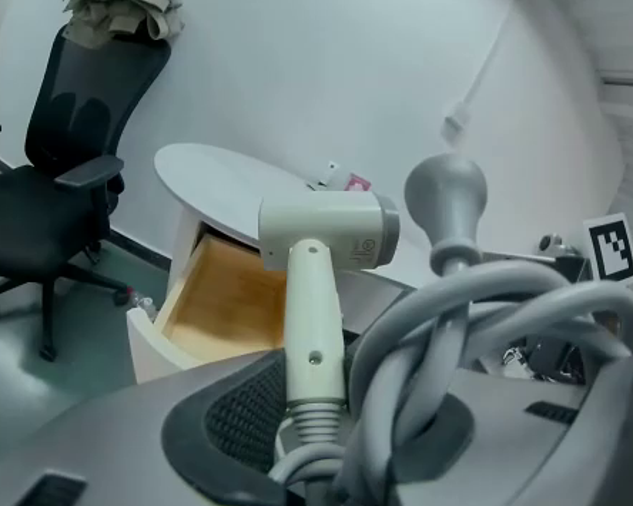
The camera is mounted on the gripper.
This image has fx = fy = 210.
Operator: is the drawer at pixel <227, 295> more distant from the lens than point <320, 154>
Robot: No.
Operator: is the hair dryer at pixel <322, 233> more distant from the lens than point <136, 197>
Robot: No.
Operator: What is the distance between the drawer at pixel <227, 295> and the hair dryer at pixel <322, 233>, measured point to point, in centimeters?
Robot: 38 cm.
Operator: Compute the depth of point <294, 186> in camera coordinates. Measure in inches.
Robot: 25 in.
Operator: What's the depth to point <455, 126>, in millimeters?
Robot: 737 mm.
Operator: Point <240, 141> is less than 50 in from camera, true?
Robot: Yes.
